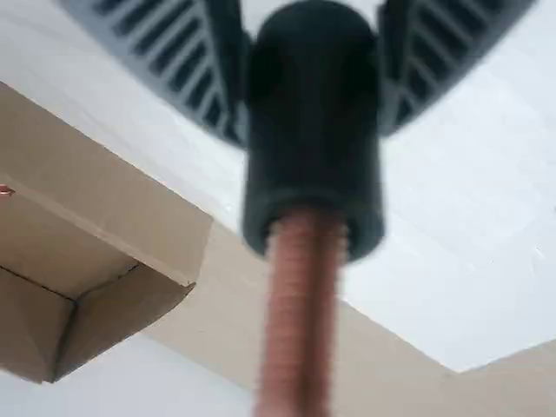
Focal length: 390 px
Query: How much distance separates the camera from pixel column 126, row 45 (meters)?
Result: approx. 0.096 m
